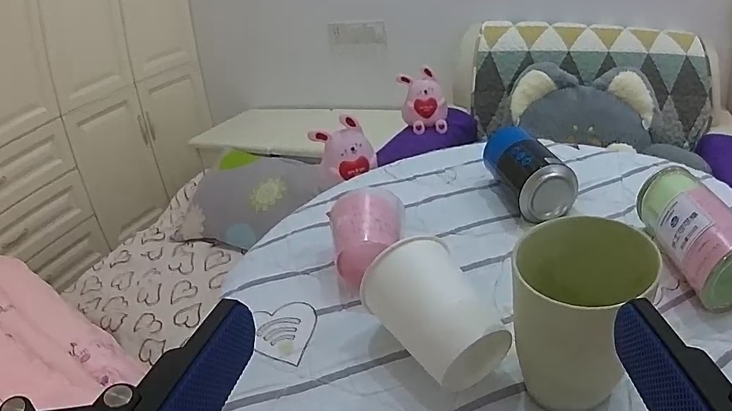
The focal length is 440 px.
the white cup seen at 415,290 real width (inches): 2.2
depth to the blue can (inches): 15.8
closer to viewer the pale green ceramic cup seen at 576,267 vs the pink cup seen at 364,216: pale green ceramic cup
